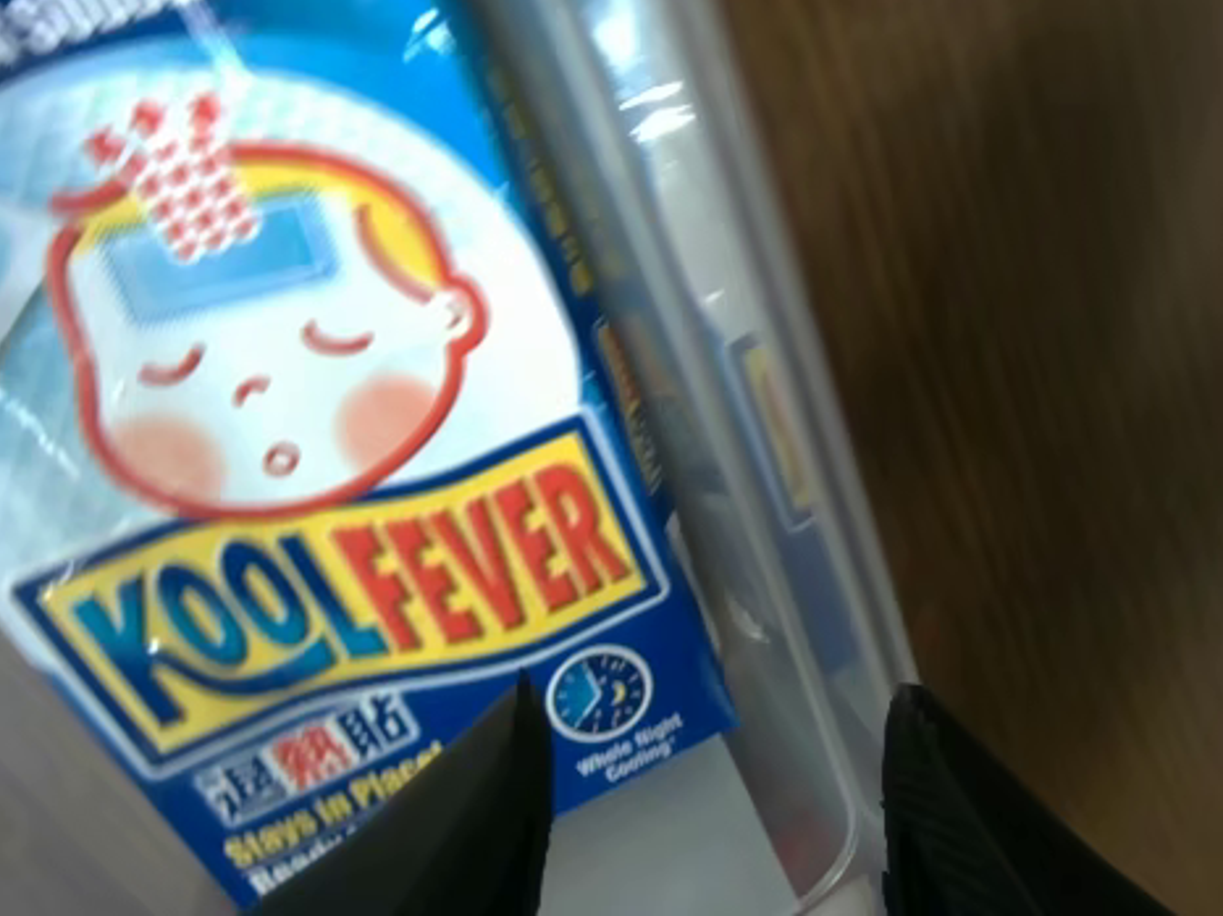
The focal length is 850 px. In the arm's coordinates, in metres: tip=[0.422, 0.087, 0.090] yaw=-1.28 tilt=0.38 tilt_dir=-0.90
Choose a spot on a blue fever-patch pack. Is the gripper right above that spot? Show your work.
Blue fever-patch pack: at (271, 478)
Where the gripper would land: (589, 527)
Error right in the image ≈ -0.052 m
Error up in the image ≈ 0.015 m
Image right, in the arm's axes = (cos(yaw), sin(yaw)) = (cos(-1.28), sin(-1.28)) = (0.287, -0.958)
Image up, in the arm's axes = (-sin(yaw), cos(yaw)) = (0.958, 0.287)
Move = error right × image right + error up × image up = -0.052 × (0.287, -0.958) + 0.015 × (0.958, 0.287) = (-0.001, 0.054) m
New position = tip + move = (0.422, 0.087) + (-0.001, 0.054) = (0.421, 0.141) m
Distance to move = √((-0.001)² + 0.054²) = 0.054 m
Lined up (within 0.02 m)? 0.054 ≥ 0.02, so no
